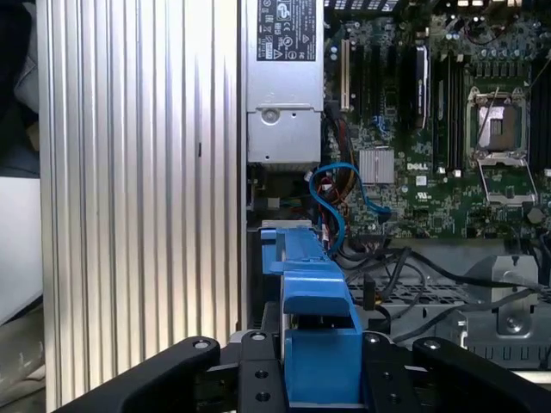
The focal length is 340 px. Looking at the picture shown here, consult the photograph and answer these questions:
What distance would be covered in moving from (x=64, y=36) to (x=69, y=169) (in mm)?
180

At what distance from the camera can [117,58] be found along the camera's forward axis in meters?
0.454

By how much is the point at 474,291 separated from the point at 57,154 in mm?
554

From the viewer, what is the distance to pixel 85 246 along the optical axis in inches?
18.19

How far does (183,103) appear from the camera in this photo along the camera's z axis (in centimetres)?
45.7

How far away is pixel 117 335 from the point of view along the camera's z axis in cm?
46.4

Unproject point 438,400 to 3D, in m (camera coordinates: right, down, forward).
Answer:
(0.049, 0.057, 0.102)

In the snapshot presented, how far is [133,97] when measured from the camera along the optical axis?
455 millimetres

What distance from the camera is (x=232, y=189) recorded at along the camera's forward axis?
460mm

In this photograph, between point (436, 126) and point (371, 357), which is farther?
point (436, 126)

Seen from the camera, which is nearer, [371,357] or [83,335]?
[371,357]

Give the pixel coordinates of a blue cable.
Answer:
(313, 192)

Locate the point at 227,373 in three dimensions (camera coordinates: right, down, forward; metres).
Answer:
(-0.014, 0.049, 0.103)

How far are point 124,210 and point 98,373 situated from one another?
0.229 m

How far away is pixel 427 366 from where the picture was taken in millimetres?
103

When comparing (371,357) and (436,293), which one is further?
(436,293)

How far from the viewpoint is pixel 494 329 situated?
14.23 inches

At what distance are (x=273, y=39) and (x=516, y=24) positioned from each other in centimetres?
34.8
